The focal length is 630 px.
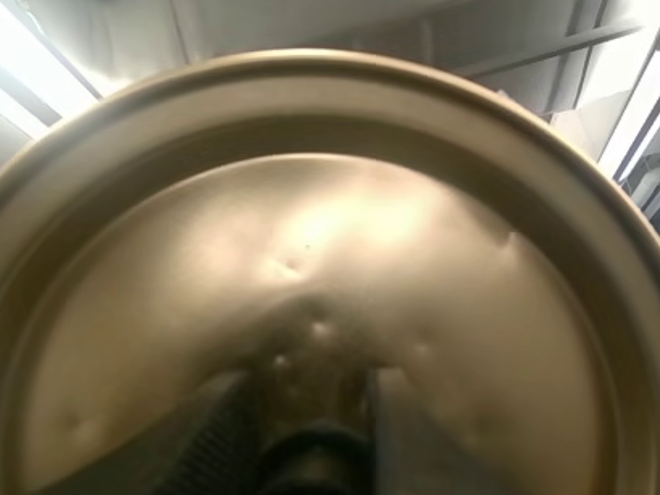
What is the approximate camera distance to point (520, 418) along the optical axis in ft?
0.444

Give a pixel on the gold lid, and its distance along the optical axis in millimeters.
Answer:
(297, 291), 135 millimeters

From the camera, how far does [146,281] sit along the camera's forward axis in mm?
137

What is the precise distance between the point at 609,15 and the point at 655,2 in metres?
0.172

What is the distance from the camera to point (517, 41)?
2.372 metres

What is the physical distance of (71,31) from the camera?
2.103m

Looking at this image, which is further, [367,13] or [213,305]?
[367,13]

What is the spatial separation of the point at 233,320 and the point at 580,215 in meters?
0.077

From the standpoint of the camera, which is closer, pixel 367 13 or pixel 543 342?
pixel 543 342

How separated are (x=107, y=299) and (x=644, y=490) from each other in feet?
0.407

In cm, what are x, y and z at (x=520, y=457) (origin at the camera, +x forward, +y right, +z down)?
(13.5, 4.2, 4.7)

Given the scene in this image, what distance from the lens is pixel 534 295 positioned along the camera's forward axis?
0.136 m

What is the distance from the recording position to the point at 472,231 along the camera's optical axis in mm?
136

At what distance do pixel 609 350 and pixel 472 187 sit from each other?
0.048m

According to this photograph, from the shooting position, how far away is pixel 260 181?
0.451 ft

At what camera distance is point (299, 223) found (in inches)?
5.39

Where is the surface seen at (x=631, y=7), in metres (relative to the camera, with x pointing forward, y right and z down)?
(2.248, 1.124, -0.899)
